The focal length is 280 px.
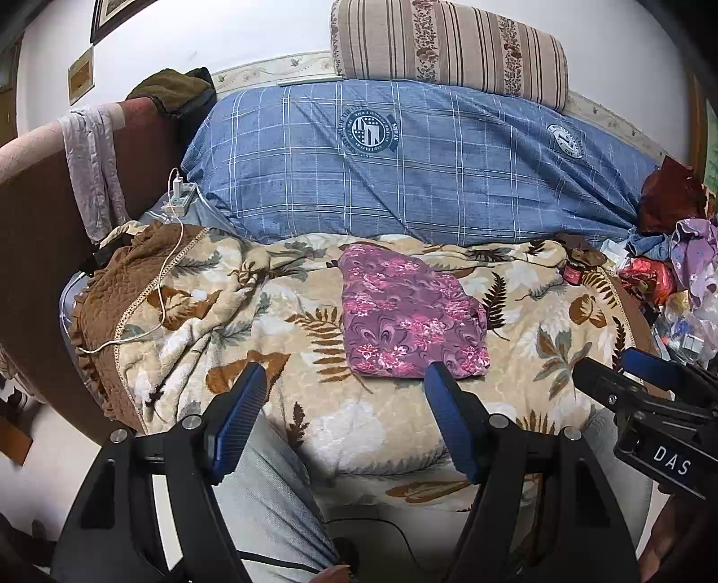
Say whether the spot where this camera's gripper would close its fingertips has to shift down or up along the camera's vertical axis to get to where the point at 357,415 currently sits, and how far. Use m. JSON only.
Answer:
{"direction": "down", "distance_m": 0.126}

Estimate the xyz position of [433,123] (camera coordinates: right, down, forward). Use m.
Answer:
(0.216, -0.431, 0.573)

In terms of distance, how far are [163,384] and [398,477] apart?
390 millimetres

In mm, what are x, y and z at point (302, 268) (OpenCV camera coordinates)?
(-97, -56, 585)

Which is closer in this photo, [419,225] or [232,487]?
[232,487]

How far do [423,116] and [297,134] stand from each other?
327 millimetres

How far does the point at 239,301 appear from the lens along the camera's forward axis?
49.7cm

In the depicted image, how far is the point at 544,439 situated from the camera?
6.3 centimetres

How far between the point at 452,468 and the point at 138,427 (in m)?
0.504

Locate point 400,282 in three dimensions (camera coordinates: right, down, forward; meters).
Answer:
(0.090, -0.022, 0.461)

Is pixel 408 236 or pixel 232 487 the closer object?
pixel 232 487

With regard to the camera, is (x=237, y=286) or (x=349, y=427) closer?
(x=349, y=427)

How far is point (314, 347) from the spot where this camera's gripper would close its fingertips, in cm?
30.1

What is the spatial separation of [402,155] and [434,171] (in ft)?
0.291

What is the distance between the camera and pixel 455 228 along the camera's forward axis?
64.3 cm

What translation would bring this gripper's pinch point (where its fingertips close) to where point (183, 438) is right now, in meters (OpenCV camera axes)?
(-0.049, 0.008, -0.067)

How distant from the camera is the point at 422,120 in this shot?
574 millimetres

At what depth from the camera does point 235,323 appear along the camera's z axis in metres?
0.470

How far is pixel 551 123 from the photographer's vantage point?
1.694 feet

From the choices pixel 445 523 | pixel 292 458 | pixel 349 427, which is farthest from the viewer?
pixel 445 523

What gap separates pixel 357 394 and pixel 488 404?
190 mm

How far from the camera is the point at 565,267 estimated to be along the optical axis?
553mm

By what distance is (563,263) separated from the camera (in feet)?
1.842

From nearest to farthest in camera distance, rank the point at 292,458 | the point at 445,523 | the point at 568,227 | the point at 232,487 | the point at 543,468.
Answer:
the point at 543,468, the point at 232,487, the point at 292,458, the point at 445,523, the point at 568,227

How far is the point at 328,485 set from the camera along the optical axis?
0.352 meters

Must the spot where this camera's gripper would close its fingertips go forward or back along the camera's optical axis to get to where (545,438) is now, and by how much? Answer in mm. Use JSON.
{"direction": "back", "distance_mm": 67}

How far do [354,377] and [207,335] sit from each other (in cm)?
27.0
